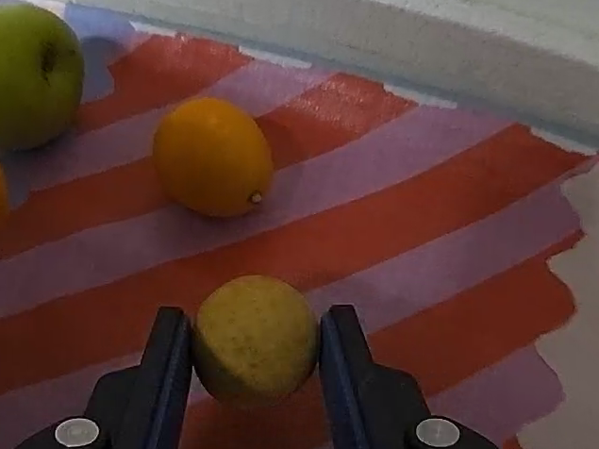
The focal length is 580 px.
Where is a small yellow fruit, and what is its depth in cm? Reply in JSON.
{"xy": [254, 327], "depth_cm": 10.5}
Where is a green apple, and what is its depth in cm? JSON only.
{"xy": [12, 81], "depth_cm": 16.4}
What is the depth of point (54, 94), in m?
0.174
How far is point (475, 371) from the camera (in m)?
0.139
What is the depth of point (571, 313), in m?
0.147
